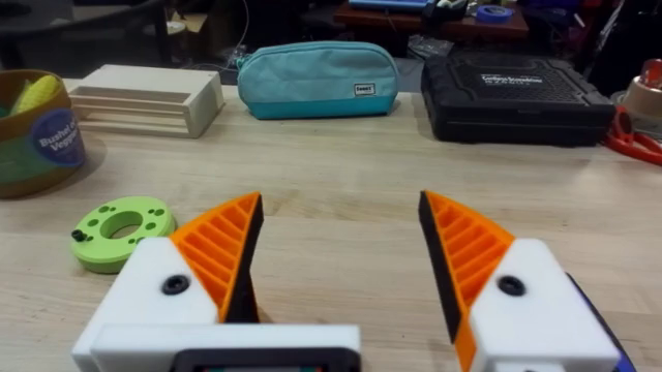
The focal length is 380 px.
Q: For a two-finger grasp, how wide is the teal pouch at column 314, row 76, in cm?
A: About 10.7cm.
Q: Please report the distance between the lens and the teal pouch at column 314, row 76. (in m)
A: I'd estimate 0.547m.
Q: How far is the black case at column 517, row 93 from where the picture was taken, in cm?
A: Somewhere near 50.6cm.
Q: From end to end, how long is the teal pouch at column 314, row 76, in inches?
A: I'd put the teal pouch at column 314, row 76 at 9.4in.
